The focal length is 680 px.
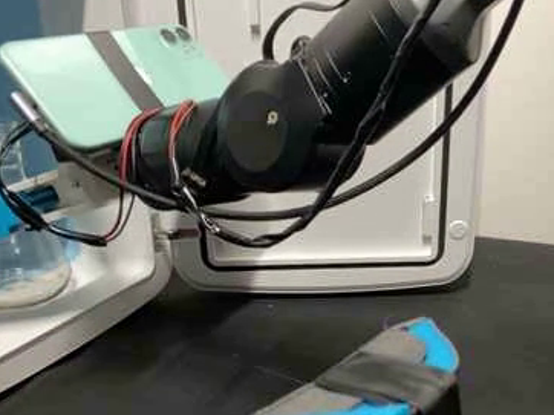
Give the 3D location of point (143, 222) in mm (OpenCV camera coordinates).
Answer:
(-100, 12, 521)

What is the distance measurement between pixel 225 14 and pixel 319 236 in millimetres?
177

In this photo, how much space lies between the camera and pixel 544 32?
24.72 inches

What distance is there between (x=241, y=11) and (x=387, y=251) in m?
0.21

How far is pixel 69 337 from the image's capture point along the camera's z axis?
0.43 meters

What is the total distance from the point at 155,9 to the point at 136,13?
0.043ft

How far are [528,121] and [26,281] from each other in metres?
0.46

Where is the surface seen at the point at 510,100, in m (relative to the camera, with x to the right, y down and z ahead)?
(0.223, -0.102, 0.654)

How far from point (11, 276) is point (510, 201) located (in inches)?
18.12

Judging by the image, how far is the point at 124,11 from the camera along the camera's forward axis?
48.2 cm

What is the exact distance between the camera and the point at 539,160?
0.65 m

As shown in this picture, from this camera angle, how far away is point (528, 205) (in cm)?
66.6

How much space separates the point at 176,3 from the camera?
19.63 inches

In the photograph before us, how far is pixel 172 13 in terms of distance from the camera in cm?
49.9

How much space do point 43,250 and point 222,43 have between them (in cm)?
19.0

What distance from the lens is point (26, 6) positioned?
1.722ft

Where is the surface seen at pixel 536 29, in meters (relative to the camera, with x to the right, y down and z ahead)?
(0.237, -0.161, 0.631)

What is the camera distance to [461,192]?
524mm
